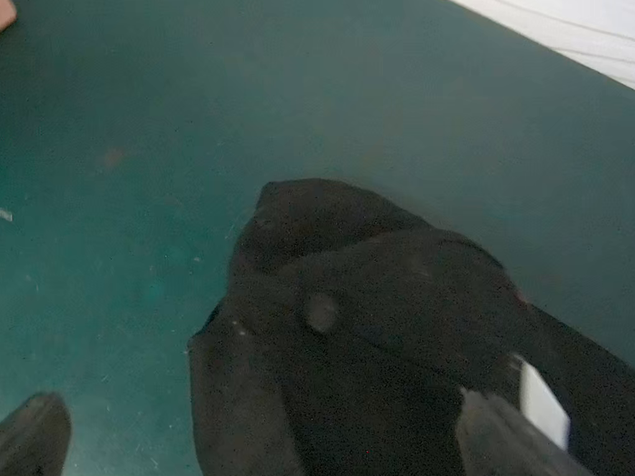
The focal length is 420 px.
Operator: How far is it from the spot at (81, 293) over to the spot at (87, 76), in cm?
Robot: ~18.8 cm.
Operator: distance from camera to the spot at (81, 293), in cm?
Robot: ~26.7 cm.
Operator: Tell me if the spot at (60, 344) is nearer to the camera than 20 cm.
Robot: No.
Operator: The spot at (87, 76) and the spot at (170, 262): which is further from the camera?
Robot: The spot at (87, 76).
Operator: Is the spot at (24, 343) nearer than 10 cm to the camera or not?
Robot: No.
